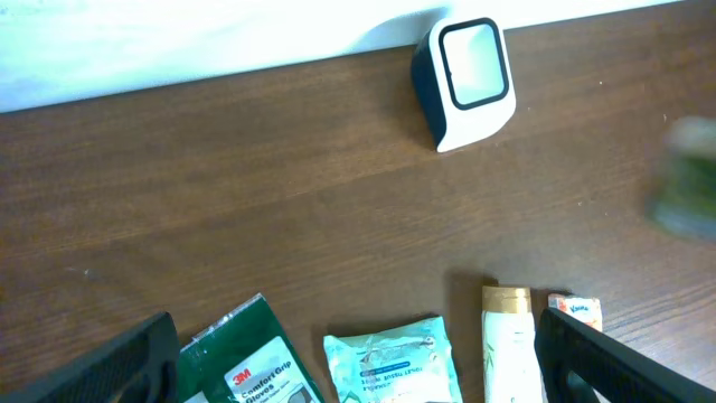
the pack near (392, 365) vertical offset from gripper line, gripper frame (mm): down: 215
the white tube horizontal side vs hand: right
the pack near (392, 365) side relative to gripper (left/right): right
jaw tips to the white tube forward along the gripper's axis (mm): 172
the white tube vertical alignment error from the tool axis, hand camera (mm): down: 242
